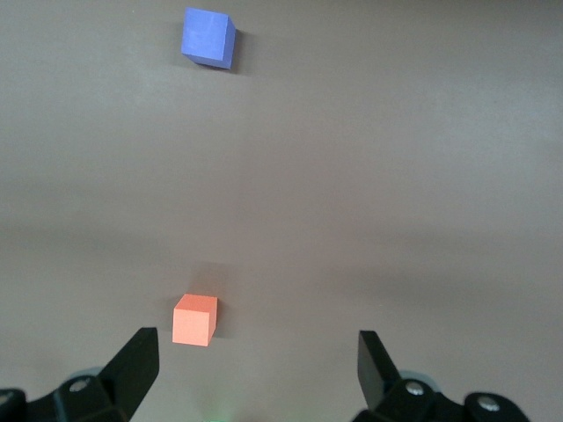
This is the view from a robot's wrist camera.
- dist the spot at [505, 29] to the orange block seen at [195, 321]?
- The 3D distance between the spot at [505, 29] and the orange block seen at [195, 321] comes to 26.2 in.
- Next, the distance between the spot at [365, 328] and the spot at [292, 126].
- The actual distance between the spot at [365, 328] and the spot at [292, 126] is close to 15.1 in.
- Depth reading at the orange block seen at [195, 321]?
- Along the camera's viewing axis, the orange block seen at [195, 321] is 22.2 in out.
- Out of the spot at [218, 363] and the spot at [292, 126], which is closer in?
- Looking at the spot at [218, 363] and the spot at [292, 126], what sits nearer the lens is the spot at [292, 126].
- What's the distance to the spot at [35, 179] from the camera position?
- Judging by eye, the spot at [35, 179] is 22.8 in from the camera.
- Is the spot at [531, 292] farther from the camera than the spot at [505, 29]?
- yes
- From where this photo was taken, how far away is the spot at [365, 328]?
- The depth of the spot at [365, 328] is 24.4 in.
